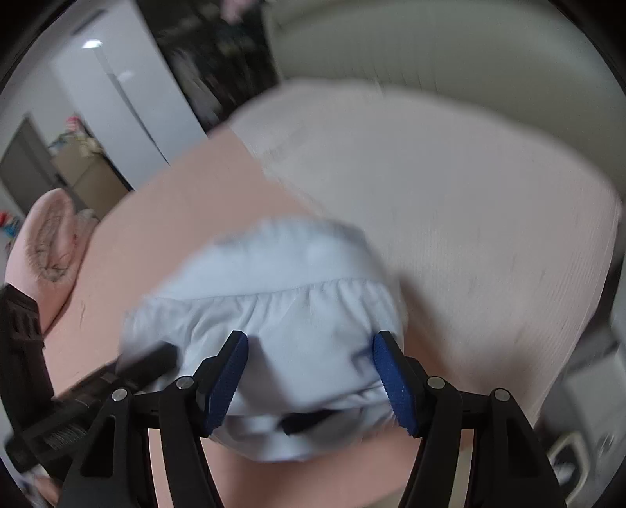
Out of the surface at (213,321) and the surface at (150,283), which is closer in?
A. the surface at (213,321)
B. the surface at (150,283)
A.
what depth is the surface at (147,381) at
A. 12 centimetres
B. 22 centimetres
A.
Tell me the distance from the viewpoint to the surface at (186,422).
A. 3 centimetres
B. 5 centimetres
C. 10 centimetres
B.
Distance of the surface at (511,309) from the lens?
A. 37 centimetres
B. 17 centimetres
B.
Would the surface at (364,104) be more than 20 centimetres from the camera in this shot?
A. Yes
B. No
A.
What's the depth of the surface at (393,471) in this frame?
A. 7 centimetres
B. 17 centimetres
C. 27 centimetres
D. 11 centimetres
B.
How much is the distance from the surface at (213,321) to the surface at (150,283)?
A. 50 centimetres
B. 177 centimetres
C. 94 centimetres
A.
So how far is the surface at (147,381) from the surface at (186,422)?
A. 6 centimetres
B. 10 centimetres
B.
